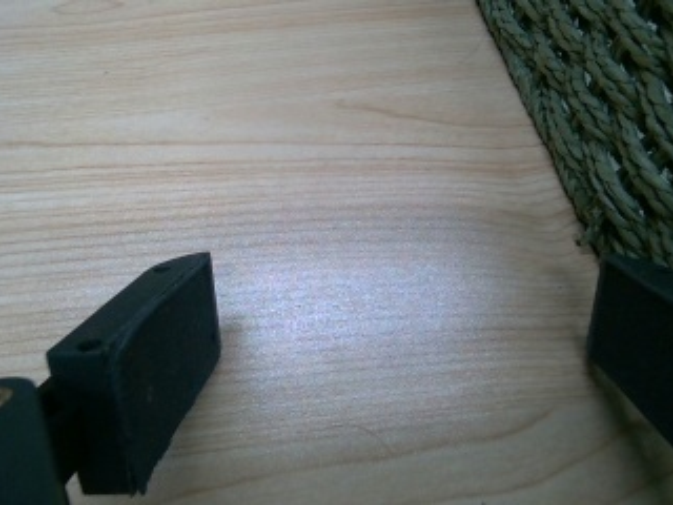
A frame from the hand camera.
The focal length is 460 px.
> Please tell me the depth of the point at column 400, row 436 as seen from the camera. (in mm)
96 mm
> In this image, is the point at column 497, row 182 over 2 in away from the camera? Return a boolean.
true
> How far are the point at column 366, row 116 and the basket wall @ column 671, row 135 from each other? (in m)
0.078 m
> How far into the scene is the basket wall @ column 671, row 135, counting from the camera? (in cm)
9.0 cm
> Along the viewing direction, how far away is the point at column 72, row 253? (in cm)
11.6 cm
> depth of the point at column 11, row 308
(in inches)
4.3 in
